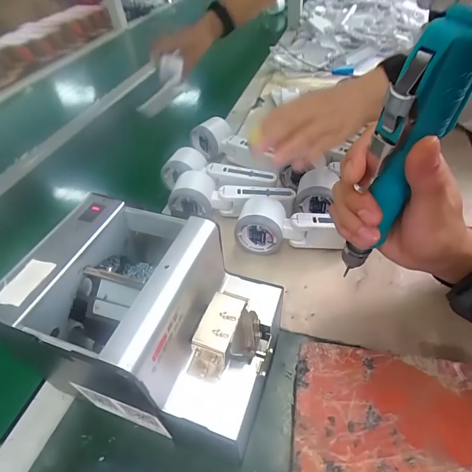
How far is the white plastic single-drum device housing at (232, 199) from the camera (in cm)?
44.6
